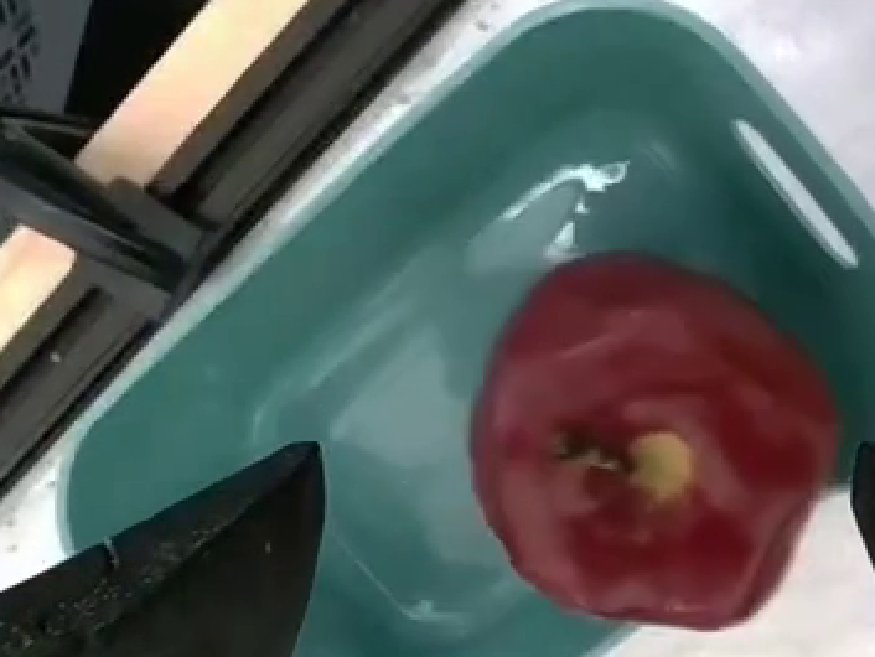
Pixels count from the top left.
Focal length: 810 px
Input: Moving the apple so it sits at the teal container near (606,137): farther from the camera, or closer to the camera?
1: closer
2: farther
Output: 2
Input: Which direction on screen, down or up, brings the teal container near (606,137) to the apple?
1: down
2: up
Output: 1
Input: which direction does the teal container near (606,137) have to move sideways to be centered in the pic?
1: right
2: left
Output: 2
